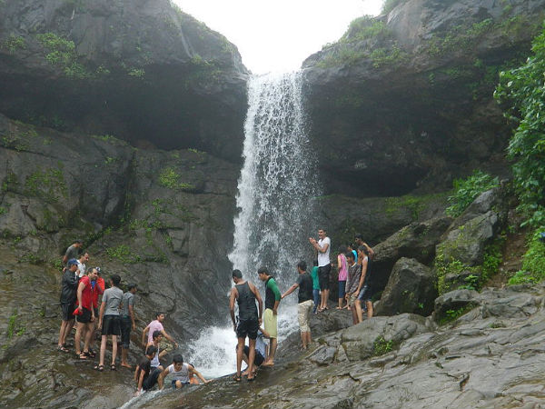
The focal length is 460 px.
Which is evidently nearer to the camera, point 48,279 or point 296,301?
point 48,279

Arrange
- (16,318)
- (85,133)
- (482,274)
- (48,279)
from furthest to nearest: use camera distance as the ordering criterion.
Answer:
(85,133)
(48,279)
(16,318)
(482,274)

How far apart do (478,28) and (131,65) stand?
13.3m

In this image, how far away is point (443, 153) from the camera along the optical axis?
19.0 metres

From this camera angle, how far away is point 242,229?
19219mm

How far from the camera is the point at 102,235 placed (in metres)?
16.7

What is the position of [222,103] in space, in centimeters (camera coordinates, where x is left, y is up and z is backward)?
(221, 445, -2005)

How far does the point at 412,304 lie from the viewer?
9523 mm

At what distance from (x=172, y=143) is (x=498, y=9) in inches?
584

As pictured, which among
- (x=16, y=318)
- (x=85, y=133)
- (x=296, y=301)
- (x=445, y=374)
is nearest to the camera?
(x=445, y=374)

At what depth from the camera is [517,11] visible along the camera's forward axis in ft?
52.0

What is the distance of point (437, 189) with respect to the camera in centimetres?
1909

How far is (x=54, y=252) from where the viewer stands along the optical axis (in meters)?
14.7

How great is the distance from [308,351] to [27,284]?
8.30 m

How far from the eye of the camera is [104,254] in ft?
51.7

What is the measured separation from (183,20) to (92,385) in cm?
1676

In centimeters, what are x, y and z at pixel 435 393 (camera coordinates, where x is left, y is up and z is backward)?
(-181, -209, -505)

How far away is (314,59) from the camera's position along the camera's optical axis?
22047 mm

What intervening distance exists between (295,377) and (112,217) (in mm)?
12397

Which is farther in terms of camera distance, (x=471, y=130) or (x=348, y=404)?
(x=471, y=130)

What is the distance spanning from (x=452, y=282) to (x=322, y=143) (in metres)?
12.0

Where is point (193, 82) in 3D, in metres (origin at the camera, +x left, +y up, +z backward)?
(3.40, 5.22, -19.50)

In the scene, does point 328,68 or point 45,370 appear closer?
point 45,370
